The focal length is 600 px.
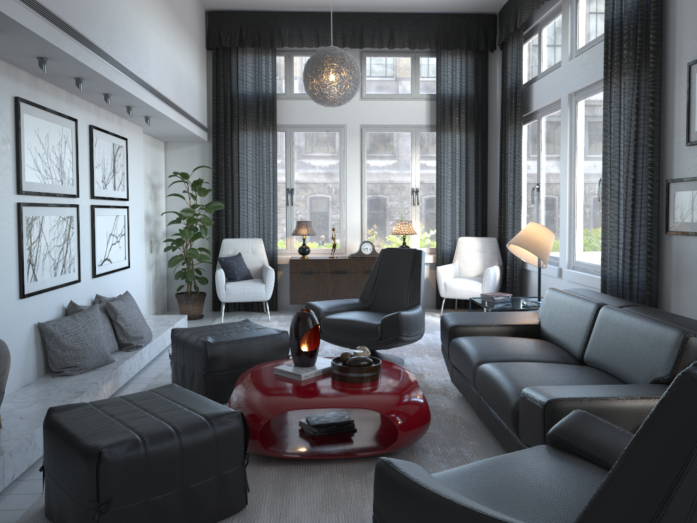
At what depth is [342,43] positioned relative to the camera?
6.59 m

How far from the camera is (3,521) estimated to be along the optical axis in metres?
2.15

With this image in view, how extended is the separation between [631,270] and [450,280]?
2.54 metres

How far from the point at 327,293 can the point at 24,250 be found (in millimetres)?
3480

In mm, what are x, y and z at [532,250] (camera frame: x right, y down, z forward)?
(1286, 91, 4213)

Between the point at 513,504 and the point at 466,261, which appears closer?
the point at 513,504

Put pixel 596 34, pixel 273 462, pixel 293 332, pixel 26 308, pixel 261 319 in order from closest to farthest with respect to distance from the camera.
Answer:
pixel 273 462
pixel 293 332
pixel 26 308
pixel 596 34
pixel 261 319

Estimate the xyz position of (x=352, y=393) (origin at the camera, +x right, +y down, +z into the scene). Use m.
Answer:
(0.02, 0.69, 2.68)

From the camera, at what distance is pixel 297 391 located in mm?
2691

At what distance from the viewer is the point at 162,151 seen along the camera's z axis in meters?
6.64

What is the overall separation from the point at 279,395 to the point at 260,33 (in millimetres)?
4887

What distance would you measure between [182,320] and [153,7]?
8.63 feet

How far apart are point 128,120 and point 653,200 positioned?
409 centimetres

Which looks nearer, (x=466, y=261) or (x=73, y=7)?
(x=73, y=7)

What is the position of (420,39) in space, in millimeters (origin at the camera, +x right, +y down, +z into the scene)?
(791, -2174, 6644)

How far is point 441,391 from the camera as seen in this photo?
368cm

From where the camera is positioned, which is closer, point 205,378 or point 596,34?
point 205,378

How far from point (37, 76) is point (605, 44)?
366cm

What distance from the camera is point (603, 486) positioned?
1171 millimetres

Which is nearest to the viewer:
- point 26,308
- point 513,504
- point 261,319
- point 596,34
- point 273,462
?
point 513,504

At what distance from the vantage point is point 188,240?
6.00 meters

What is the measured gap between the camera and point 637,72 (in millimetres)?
3766

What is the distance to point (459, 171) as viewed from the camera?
6.78 meters
